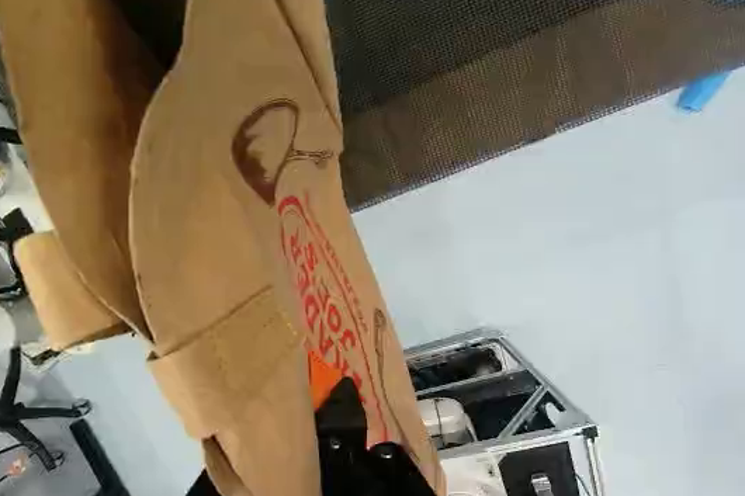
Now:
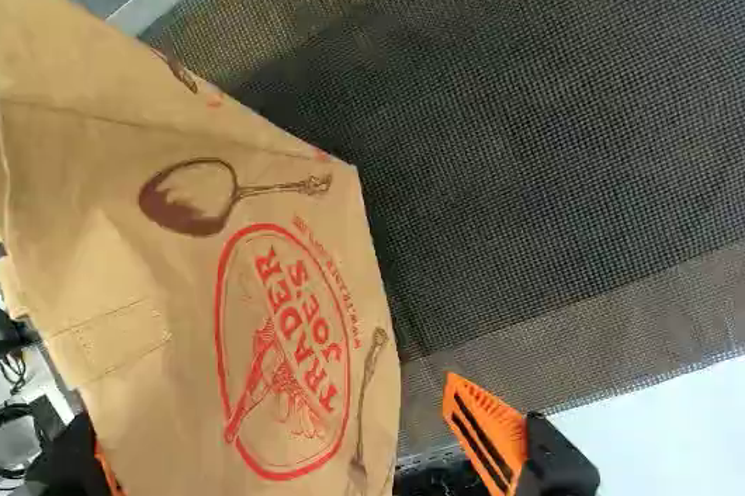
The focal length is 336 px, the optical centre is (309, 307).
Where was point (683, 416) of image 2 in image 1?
[626, 302]
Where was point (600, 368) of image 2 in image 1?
[526, 114]
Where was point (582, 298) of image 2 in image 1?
[515, 41]
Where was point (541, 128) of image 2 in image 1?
out of view
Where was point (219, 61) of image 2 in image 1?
out of view
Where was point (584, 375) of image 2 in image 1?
[511, 122]
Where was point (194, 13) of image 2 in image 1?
out of view
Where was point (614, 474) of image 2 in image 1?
[556, 355]
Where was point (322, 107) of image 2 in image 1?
out of view
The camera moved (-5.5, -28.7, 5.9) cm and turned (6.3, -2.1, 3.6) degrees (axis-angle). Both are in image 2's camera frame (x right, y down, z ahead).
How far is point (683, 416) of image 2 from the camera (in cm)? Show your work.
In image 1: (626, 302)
Lens distortion: too large to triangulate
Depth ≈ 94.4 cm
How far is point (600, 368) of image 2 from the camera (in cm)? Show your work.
In image 1: (526, 114)
Lens distortion: small
With the camera's turn undone = (526, 114) rotated by (-6.3, 2.1, -3.6) degrees = (520, 144)
Parallax in y = 144 - 368 = -224 px
Pixels from centre = 144 - 307 = -163 px
Depth = (focal length · move down - pixels from centre · move ahead) / parallax = (336 · (-28.7) - (-163) · 5.9) / (-224) = (-9643.2 - (-961.7)) / (-224) = -8681.5 / (-224) = 38.8 cm
